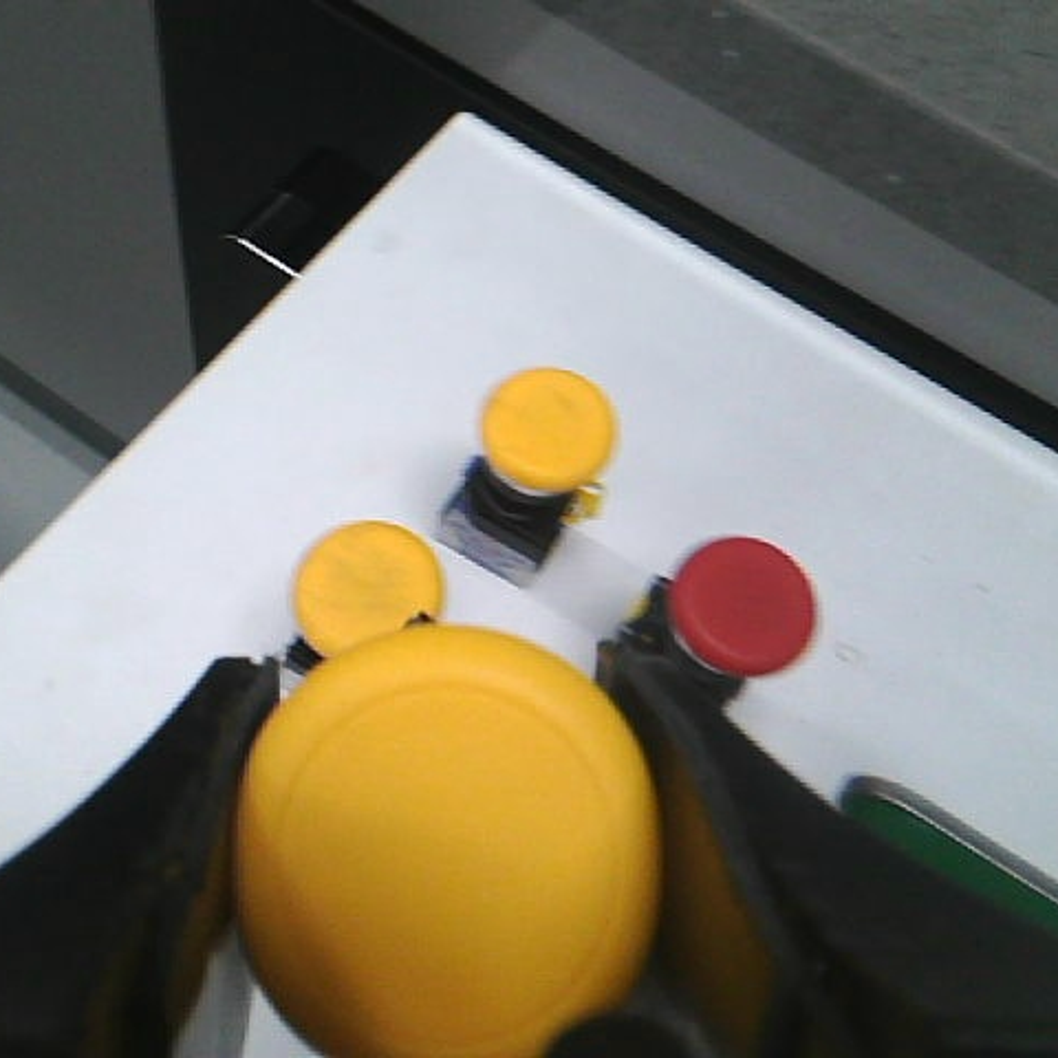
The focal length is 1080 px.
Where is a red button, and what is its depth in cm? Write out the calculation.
Pixel: (741, 596)
Edge pixels: (671, 607), (814, 607)
Size in the image = 814 − 671 = 143 px
Physical size ≈ 3.6 cm
Distance = focal length × physical size / size in the image = 1080 × 3.6 / 143 = 27.2 cm
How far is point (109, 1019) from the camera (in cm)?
6.3
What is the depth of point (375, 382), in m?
0.375
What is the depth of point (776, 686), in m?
0.340
